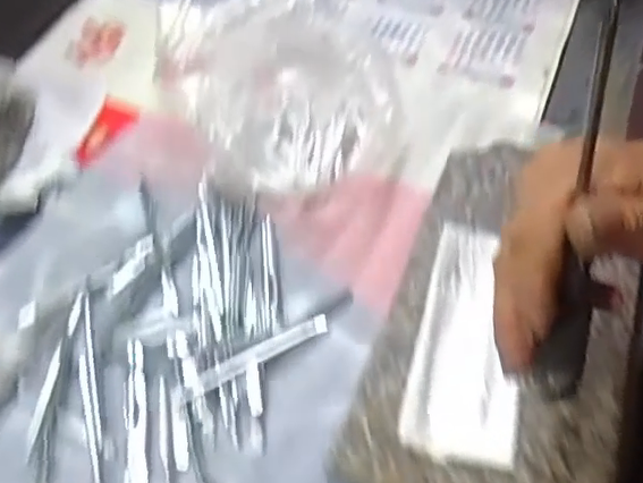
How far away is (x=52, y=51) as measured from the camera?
56.8 cm

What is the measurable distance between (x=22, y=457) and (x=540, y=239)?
316mm

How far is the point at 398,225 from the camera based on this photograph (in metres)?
0.436

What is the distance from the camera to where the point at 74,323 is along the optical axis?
41.3 centimetres

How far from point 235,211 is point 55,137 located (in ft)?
0.621

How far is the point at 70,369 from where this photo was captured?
1.305 ft

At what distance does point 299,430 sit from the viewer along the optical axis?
1.217 ft

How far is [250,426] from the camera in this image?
372mm

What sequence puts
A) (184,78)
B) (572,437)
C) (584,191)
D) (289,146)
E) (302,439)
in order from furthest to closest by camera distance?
(184,78)
(289,146)
(302,439)
(572,437)
(584,191)

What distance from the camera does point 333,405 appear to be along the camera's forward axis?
0.379m

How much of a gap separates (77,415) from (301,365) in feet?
0.436

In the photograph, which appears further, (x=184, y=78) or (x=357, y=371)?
(x=184, y=78)

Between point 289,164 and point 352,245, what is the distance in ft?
0.265

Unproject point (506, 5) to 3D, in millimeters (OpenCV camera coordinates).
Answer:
(163, -209, 551)

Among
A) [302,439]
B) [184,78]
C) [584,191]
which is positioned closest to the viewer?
[584,191]

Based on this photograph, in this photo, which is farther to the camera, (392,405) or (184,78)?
(184,78)

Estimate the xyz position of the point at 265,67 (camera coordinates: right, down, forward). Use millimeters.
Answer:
(-43, -137, 499)

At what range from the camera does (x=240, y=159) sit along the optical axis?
465mm

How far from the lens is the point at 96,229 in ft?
1.499

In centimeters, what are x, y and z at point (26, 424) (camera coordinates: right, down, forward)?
(-17.2, 10.6, 38.5)

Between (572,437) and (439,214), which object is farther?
(439,214)

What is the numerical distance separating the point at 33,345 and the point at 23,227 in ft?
0.340

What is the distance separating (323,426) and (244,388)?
5.2cm
